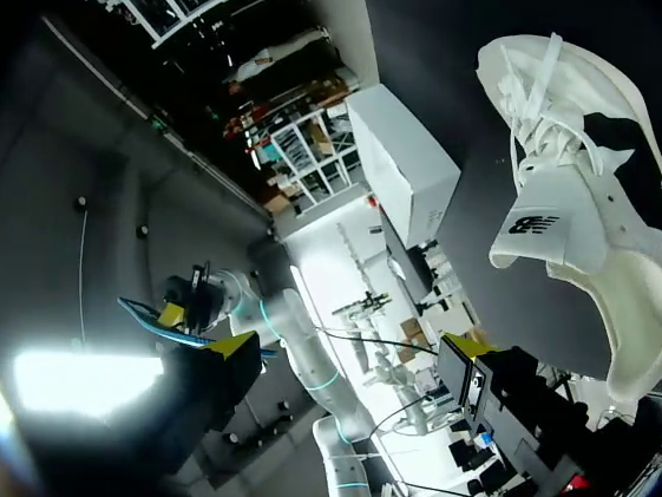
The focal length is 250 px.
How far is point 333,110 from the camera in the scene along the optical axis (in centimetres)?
311.8

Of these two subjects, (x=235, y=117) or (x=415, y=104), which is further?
(x=235, y=117)

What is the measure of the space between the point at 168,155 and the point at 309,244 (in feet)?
10.62

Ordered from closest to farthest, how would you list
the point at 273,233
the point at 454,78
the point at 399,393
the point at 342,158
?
the point at 454,78
the point at 399,393
the point at 342,158
the point at 273,233

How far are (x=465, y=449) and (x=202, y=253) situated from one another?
6.11m

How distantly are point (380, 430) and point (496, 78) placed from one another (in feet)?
7.66

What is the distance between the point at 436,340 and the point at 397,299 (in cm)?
107.1

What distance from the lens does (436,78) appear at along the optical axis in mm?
286

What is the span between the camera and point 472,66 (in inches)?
7.87

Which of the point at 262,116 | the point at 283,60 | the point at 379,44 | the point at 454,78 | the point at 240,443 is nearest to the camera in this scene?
the point at 454,78

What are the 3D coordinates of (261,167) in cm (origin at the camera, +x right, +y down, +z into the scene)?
(-141.4, -162.2, 469.8)

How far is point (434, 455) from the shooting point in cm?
341.5

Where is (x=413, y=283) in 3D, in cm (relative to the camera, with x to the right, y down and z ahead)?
(65.8, 28.5, 191.2)

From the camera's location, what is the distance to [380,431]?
1.69 metres

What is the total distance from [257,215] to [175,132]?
8.630 feet

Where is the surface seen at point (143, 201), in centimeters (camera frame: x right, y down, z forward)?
(-252.7, -62.2, 260.5)

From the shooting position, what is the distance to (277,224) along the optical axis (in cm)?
543.5

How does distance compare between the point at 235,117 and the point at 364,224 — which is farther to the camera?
the point at 364,224

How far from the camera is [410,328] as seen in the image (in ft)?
13.35

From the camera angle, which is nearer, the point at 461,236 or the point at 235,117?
the point at 461,236

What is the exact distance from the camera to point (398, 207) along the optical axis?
1.829 feet

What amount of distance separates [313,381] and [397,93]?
0.67m

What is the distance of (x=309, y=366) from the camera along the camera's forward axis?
520mm
